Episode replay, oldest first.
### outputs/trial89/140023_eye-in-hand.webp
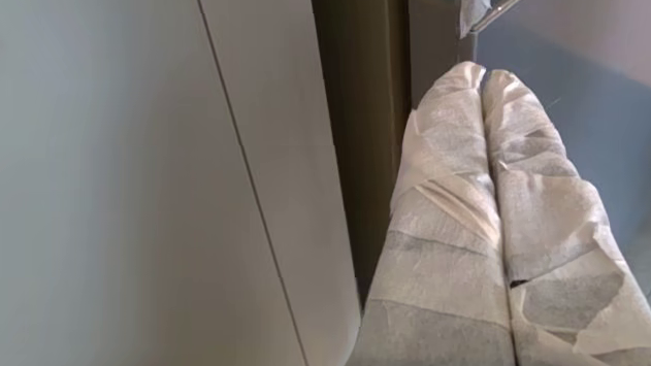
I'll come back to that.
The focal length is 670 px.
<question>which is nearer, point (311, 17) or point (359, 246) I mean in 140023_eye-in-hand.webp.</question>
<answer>point (311, 17)</answer>
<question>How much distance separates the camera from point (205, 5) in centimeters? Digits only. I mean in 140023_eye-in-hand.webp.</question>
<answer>31.9</answer>
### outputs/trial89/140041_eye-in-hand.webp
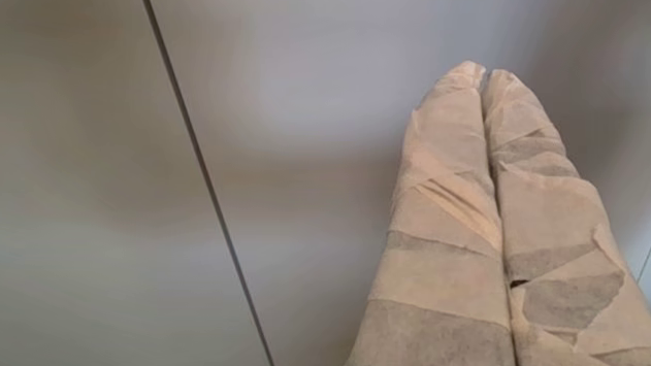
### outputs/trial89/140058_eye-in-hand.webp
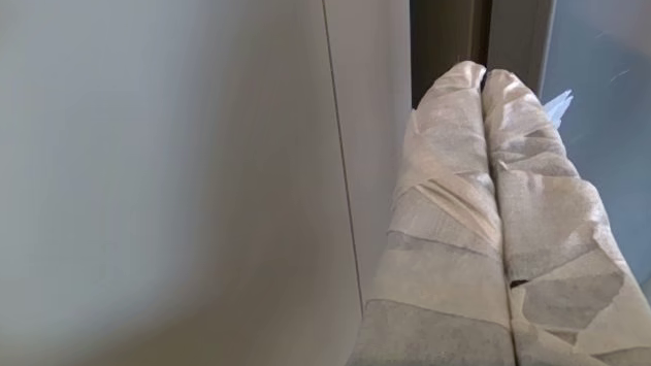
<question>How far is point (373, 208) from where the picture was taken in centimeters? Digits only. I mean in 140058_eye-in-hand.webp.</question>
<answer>55.2</answer>
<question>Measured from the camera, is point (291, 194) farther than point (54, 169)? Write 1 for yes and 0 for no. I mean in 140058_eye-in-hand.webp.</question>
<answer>1</answer>
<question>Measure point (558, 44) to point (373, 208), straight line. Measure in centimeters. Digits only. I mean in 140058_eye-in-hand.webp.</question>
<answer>21.1</answer>
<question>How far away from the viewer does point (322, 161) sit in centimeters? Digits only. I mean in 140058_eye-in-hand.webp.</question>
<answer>47.0</answer>
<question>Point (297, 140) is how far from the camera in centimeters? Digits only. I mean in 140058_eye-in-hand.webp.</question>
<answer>44.0</answer>
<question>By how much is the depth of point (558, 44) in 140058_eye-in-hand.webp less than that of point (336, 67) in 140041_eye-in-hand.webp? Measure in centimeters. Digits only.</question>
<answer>10.5</answer>
